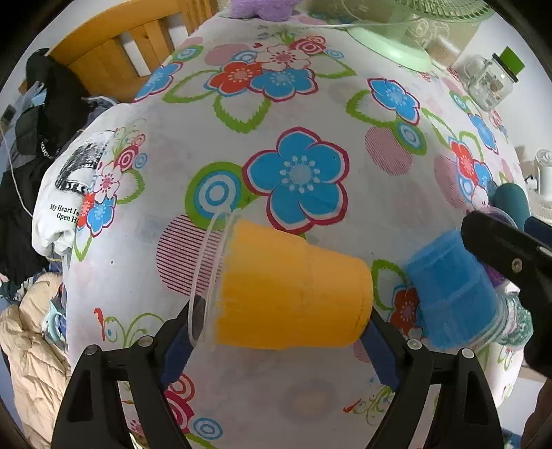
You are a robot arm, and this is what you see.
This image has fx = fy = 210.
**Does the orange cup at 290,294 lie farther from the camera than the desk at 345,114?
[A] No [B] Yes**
A

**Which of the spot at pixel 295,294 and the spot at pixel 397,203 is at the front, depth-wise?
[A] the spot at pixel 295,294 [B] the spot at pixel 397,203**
A

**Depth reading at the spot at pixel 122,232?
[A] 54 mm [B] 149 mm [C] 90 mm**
B

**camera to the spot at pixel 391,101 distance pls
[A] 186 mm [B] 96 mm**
A

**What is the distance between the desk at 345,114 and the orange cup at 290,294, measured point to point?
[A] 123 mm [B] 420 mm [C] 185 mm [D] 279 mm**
C

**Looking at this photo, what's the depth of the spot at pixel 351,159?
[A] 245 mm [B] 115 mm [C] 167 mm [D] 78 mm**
C

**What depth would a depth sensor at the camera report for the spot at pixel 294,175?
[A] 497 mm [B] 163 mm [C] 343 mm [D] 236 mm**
B

